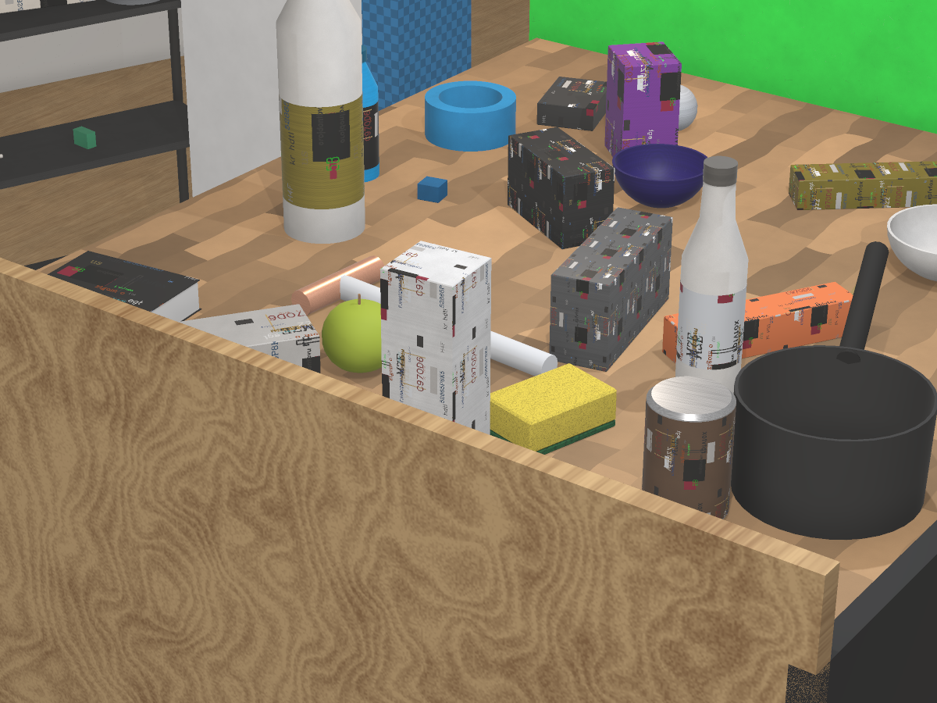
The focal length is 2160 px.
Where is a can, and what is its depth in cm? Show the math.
Pixel: (689, 443)
Opposite edges: (644, 443), (732, 449)
Size in pixels = sqrt((732 - 644)**2 + (449 - 443)**2) = 88 px
True size ~ 7.2 cm
Distance = focal length * true size / size in pixels = 2160 * 7.2 / 88 = 176.7 cm
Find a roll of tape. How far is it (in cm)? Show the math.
Pixel: (469, 115)
Opposite edges: (425, 115), (515, 115)
Size in pixels = 515 - 425 = 90 px
True size ~ 10.7 cm
Distance = focal length * true size / size in pixels = 2160 * 10.7 / 90 = 256.8 cm
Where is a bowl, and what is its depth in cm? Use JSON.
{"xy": [659, 173], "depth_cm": 244.3}
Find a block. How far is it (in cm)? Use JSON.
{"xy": [432, 189], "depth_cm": 239.9}
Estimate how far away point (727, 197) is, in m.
1.907
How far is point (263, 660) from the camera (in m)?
1.736
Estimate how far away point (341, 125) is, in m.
2.251
